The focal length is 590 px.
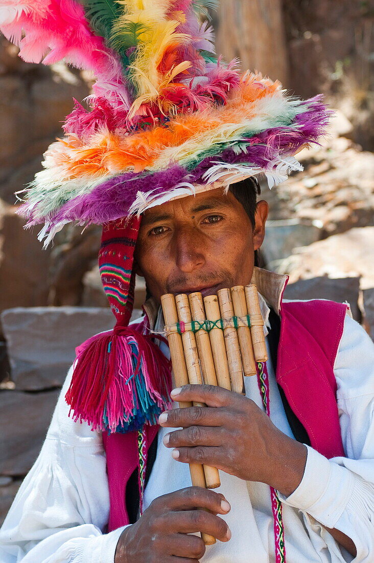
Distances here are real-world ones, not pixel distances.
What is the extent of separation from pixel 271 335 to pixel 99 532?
882mm

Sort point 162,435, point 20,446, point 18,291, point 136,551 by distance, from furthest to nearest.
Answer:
point 18,291 → point 20,446 → point 162,435 → point 136,551

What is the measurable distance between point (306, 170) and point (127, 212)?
441 centimetres

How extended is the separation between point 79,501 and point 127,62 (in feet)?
4.78

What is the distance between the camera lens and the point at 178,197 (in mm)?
1898

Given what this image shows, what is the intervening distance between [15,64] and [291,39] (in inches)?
142

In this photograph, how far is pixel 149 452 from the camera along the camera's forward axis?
78.4 inches

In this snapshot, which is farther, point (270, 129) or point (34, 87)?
point (34, 87)

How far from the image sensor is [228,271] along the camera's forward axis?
1.92m

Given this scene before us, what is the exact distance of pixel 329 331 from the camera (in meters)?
2.06

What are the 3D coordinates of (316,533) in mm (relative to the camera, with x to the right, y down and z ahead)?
(403, 782, 1826)

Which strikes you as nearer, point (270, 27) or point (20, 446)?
point (20, 446)

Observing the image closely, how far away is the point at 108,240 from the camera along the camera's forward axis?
2.01 m

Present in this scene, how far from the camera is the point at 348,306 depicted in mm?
2158

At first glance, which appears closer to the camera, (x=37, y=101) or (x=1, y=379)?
(x=1, y=379)

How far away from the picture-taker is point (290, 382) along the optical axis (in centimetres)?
195

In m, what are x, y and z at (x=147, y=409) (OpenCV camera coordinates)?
(-0.13, 0.42, 1.91)

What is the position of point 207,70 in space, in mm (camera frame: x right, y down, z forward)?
(69, -719, 2004)

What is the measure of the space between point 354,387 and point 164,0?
138 cm

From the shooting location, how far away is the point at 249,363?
5.63ft

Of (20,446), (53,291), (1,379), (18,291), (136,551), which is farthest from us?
(18,291)

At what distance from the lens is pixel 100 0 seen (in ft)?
6.02

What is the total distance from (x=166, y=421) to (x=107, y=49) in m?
1.20
